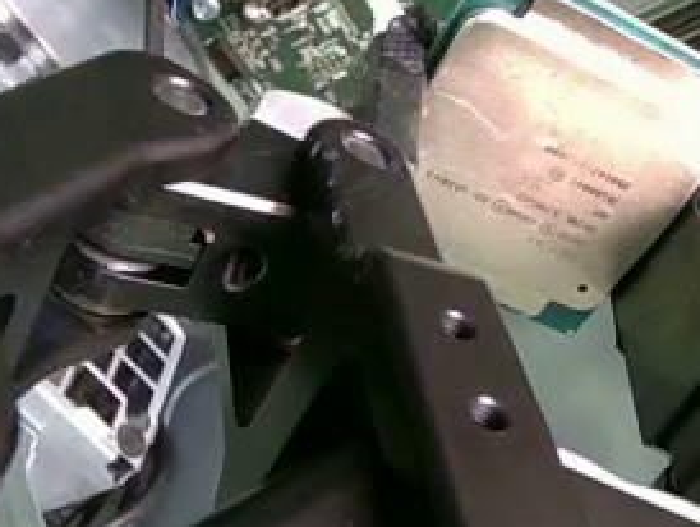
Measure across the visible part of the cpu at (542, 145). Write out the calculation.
Real size ~ 4.2 cm
Edges: (427, 82), (673, 218)
Apparent size = sqrt((673 - 427)**2 + (218 - 82)**2) = 281 px
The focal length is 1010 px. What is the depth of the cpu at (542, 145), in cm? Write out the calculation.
Distance = focal length * real size / apparent size = 1010 * 4.2 / 281 = 15.1 cm
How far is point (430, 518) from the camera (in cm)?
7.0
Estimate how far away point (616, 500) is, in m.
0.089
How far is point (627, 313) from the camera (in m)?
0.155
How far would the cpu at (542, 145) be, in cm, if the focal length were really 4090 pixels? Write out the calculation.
Distance = focal length * real size / apparent size = 4090 * 4.2 / 281 = 61.1 cm
